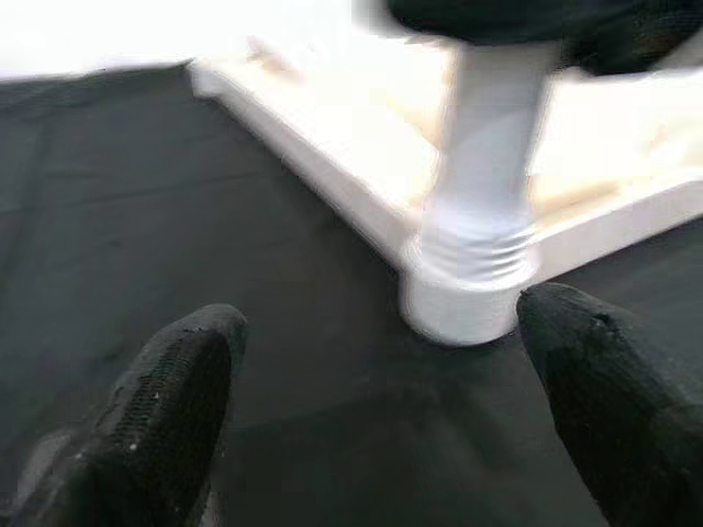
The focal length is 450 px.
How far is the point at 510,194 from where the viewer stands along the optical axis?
14.5 centimetres

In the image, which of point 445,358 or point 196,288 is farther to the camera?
point 196,288

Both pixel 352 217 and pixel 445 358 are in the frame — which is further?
pixel 352 217

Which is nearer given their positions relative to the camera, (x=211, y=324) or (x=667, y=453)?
(x=667, y=453)

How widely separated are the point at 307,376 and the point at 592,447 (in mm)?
123

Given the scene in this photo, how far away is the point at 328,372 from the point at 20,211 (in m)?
0.239

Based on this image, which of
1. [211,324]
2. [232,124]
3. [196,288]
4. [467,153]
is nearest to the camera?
[211,324]

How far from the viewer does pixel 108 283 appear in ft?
0.736

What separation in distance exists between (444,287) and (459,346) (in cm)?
3.6

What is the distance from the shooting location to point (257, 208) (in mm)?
284

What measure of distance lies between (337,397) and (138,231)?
0.168 meters

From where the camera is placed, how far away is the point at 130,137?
1.243ft

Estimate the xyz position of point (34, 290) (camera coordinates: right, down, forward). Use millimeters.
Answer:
(-159, 14, 220)

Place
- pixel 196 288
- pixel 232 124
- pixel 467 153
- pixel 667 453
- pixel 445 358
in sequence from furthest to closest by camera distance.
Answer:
pixel 232 124, pixel 196 288, pixel 445 358, pixel 467 153, pixel 667 453

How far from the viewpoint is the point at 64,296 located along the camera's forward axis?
216mm

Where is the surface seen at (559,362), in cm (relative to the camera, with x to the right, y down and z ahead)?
(3.7, 1.8, 8.1)

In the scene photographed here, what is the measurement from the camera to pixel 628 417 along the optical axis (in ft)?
0.209

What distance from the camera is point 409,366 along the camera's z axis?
0.598 ft

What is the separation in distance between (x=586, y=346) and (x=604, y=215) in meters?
0.159

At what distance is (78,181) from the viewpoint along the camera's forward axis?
0.313 m

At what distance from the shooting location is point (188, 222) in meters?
0.271

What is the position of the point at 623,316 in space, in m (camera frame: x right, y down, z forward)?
(0.045, 0.009, 0.074)
